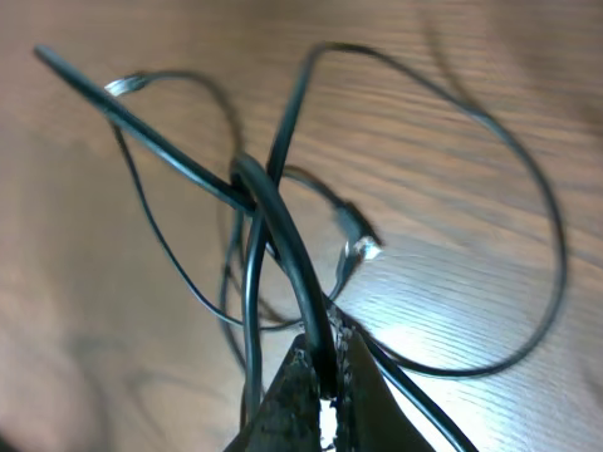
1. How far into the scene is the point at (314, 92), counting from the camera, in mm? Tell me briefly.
Estimated at 301mm.
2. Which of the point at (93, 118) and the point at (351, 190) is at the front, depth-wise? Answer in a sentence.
It looks like the point at (351, 190) is nearer.
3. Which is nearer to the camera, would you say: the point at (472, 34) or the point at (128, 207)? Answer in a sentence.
It looks like the point at (472, 34) is nearer.
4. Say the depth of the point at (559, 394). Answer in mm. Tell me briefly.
Roughly 232mm from the viewpoint.
